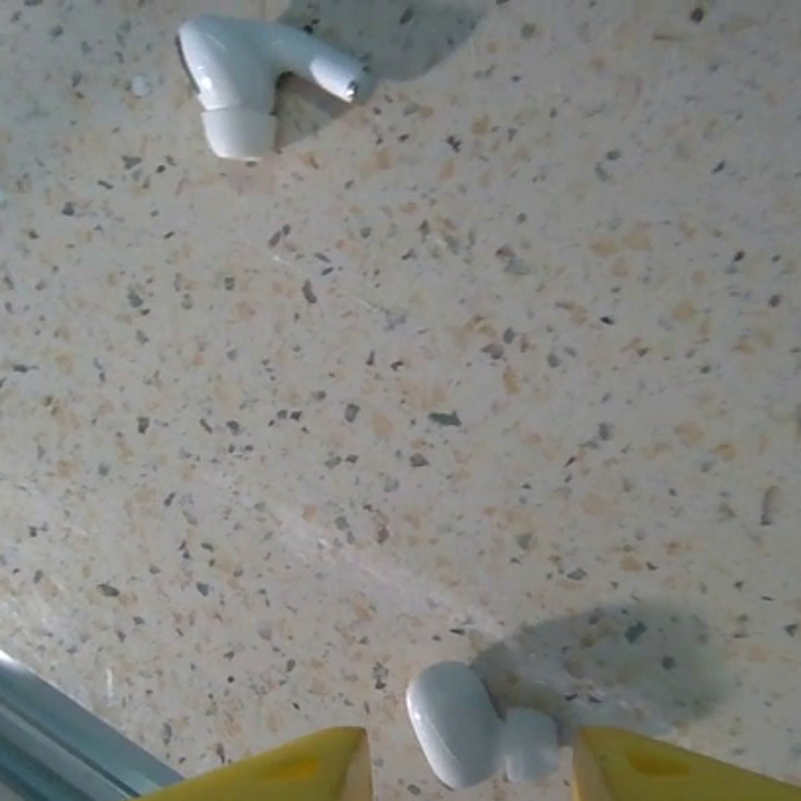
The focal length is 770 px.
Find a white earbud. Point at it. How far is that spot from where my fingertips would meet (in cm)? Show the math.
Where the fingertips would meet: at (470, 766), depth ≈ 9.3 cm
White earbud: at (235, 58), depth ≈ 12.4 cm
Forward = object depth - fingertip depth = 12.4 - 9.3 = 3.1 cm
Right of the fingertips ≈ -3.8 cm
Down from the fingertips ≈ -10.3 cm
Total distance = √(forward² + right² + down²) = √(3.1² + (-3.8)² + (-10.3)²) = 11.4 cm
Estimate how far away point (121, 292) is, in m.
0.152
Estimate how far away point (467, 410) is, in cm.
13.2
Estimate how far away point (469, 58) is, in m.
0.123
